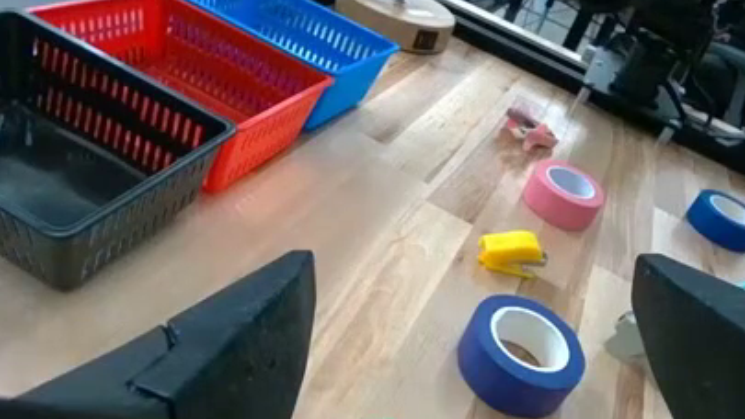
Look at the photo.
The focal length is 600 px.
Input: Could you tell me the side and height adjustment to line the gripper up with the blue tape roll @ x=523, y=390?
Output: 0.037 m to the right and 0.134 m down should do it.
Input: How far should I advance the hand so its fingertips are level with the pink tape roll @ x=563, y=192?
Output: Approximately 0.332 m.
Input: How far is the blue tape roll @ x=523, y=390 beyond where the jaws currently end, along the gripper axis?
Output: Approx. 0.139 m.
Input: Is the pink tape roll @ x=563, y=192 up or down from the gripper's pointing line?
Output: In the gripper's frame, the vertical direction toward the pink tape roll @ x=563, y=192 is down.
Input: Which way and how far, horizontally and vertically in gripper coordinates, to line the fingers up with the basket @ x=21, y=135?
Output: The alignment correction needed for the basket @ x=21, y=135 in gripper coordinates is 0.242 m to the left and 0.032 m down.
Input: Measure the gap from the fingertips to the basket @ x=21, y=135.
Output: It's 0.336 m.
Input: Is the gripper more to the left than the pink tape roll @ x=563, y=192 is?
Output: yes
